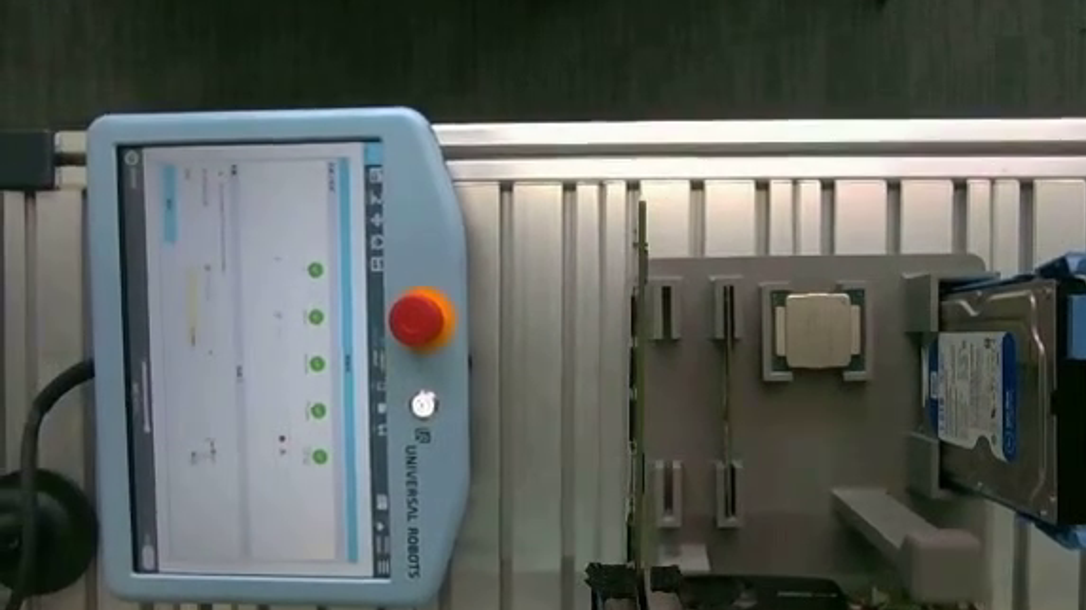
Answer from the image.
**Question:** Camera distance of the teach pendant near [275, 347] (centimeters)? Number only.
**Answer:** 44.8

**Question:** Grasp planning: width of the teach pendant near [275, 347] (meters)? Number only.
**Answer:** 0.231

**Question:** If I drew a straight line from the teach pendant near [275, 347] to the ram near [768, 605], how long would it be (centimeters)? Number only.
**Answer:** 32.1

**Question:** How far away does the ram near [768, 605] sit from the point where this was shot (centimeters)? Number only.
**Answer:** 39.5

